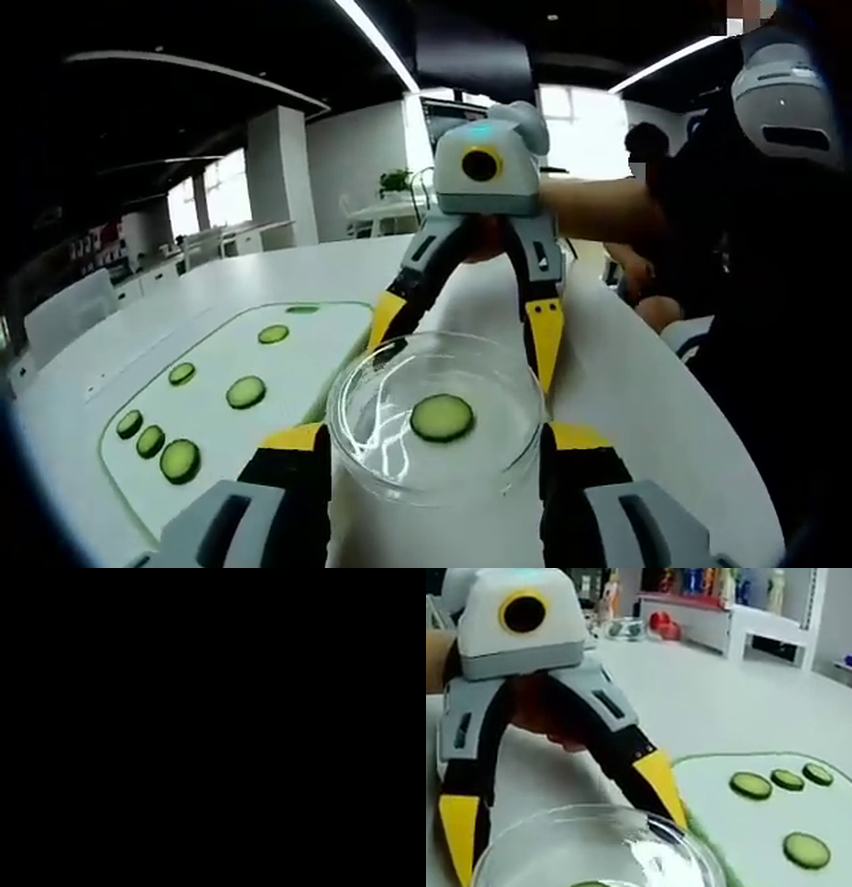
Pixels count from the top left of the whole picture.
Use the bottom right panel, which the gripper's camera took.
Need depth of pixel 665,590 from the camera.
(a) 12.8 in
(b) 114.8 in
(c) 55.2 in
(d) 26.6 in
c
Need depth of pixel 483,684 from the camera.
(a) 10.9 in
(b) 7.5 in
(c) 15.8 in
b
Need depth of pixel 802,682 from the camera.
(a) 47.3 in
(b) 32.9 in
b
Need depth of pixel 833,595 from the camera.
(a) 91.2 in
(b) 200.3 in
a
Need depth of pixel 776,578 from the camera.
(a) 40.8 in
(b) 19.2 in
a
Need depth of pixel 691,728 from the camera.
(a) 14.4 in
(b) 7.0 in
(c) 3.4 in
a
